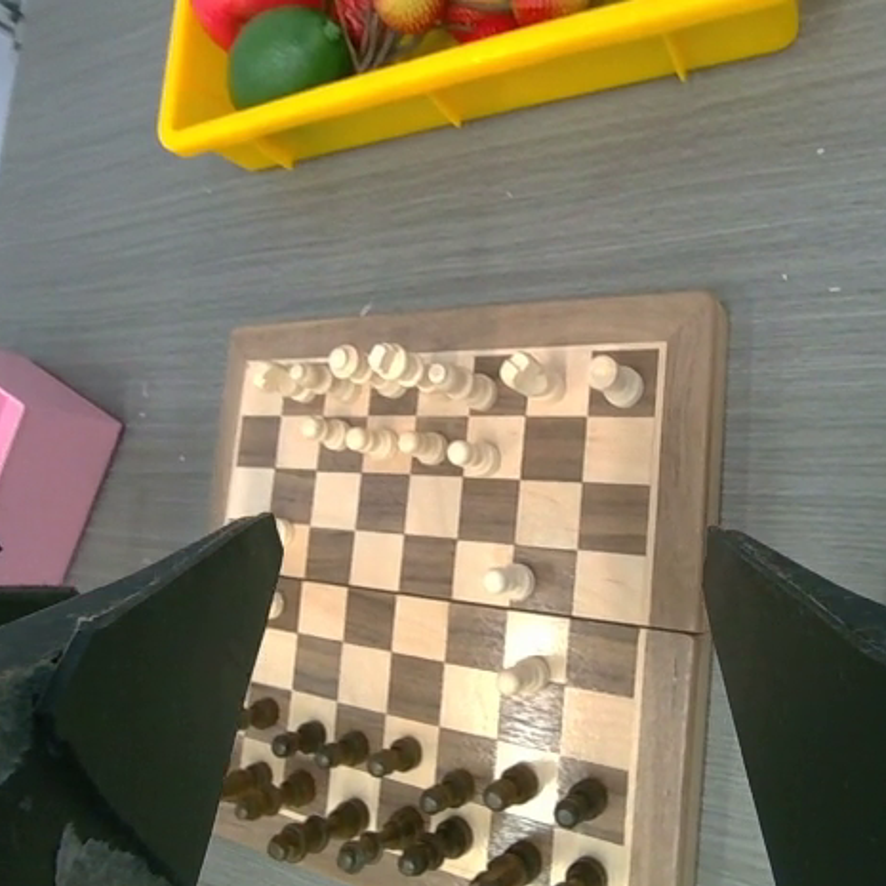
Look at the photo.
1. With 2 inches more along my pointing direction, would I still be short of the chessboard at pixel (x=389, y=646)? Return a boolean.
true
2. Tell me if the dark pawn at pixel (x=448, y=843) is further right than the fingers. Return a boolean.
false
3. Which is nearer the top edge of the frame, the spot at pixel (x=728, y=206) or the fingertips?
the spot at pixel (x=728, y=206)
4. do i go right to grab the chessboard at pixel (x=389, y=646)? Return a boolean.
false
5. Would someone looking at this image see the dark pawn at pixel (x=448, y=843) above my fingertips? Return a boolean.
false
